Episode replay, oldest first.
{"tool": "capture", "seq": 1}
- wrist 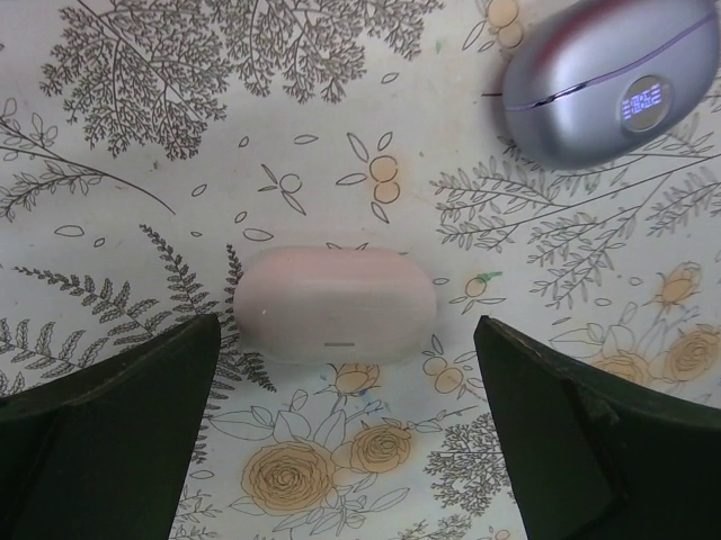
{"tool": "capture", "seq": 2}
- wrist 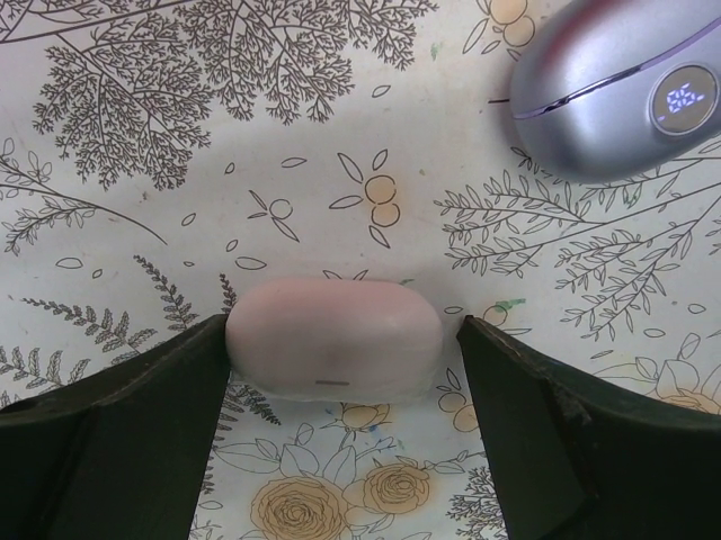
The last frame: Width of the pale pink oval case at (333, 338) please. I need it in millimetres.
38 mm
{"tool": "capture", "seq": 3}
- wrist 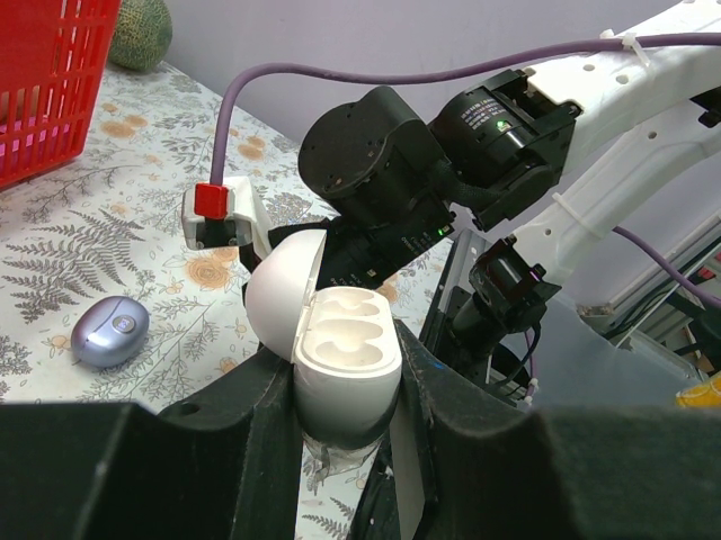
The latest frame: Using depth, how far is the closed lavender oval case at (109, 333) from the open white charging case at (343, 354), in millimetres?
305 mm
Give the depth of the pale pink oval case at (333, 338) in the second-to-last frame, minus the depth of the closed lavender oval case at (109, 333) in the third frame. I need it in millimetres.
-209 mm
